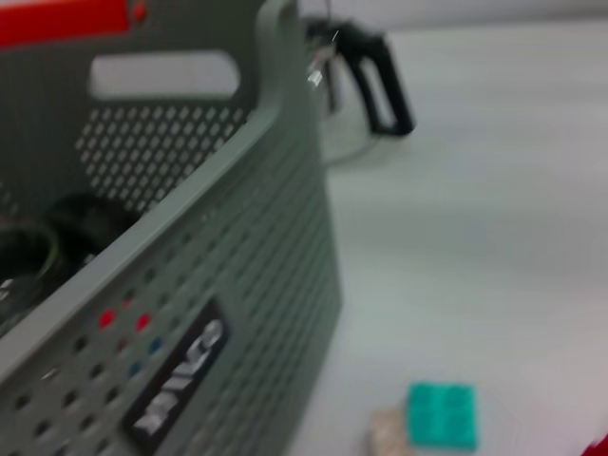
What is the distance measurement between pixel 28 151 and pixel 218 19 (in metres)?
0.176

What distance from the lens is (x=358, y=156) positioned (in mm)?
535

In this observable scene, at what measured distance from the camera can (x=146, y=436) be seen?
178 millimetres

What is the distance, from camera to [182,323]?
191mm

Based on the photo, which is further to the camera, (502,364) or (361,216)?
(361,216)

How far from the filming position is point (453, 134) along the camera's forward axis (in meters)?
0.540

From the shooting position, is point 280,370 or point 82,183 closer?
point 280,370

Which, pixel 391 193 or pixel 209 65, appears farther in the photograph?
pixel 209 65

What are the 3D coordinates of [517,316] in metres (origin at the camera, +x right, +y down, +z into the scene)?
(0.124, 0.048, 0.329)

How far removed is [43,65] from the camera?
1.234ft

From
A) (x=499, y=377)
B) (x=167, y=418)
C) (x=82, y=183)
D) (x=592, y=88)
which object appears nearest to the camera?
(x=167, y=418)

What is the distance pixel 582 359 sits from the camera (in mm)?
296

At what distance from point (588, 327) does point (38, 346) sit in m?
0.282

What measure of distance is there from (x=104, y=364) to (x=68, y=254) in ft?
0.829

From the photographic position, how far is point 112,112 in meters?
0.382

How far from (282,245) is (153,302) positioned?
8.9cm

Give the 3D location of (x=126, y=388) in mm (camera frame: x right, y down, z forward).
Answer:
(-50, 45, 169)

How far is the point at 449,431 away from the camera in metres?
0.264

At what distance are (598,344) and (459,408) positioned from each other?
89mm

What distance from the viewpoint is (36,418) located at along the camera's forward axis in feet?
0.468

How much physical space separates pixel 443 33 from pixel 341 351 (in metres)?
0.625

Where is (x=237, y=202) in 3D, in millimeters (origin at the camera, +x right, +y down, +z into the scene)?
(-23, -11, 218)

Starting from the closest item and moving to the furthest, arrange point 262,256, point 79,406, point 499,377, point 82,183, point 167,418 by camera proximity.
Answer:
1. point 79,406
2. point 167,418
3. point 262,256
4. point 499,377
5. point 82,183
